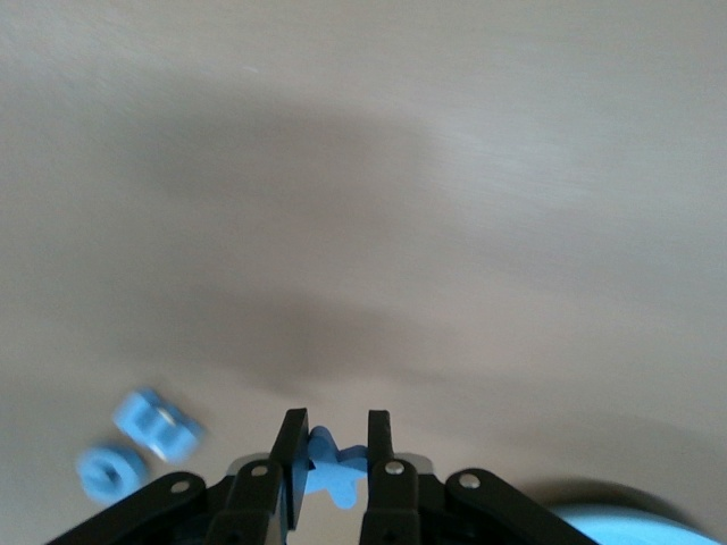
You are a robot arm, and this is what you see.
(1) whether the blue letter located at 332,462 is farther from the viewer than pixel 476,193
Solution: no
